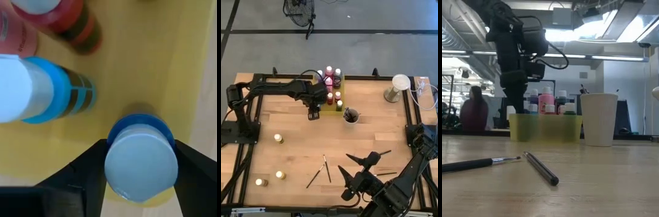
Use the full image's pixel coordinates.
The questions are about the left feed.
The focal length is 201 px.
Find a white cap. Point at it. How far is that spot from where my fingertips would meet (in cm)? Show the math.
Where the fingertips would meet: at (137, 148), depth ~ 11.0 cm
White cap: at (141, 162), depth ~ 7.2 cm
Ahead = object depth - fingertip depth = 7.2 - 11.0 = -3.8 cm
Right of the fingertips ~ -0.2 cm
Down from the fingertips ~ -0.1 cm
Distance = sqrt(ahead**2 + right**2 + down**2) = sqrt((-3.8)**2 + (-0.2)**2 + (-0.1)**2) = 3.8 cm
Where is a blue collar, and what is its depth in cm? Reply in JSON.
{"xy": [140, 119], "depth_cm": 9.5}
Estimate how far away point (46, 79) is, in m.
0.083
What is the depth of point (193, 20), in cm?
15.8
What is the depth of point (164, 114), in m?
0.167
